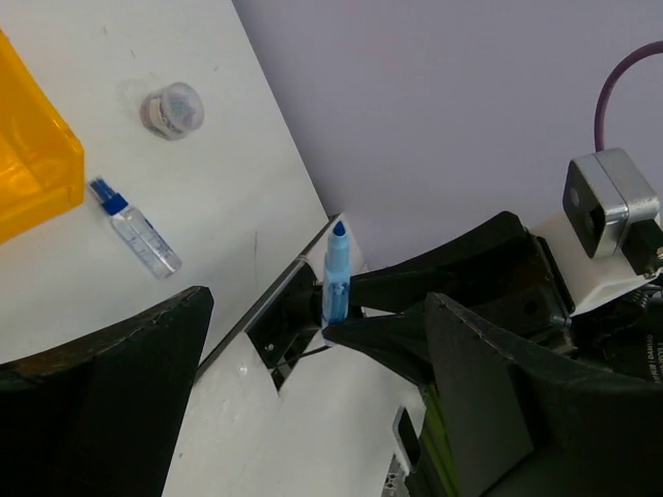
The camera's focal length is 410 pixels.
I need to move sideways to line up with the bottle at (130, 223), and the move is 21 centimeters left.
Along the tool axis, the bottle at (130, 223) sits beyond the tool tip by 22 centimeters.
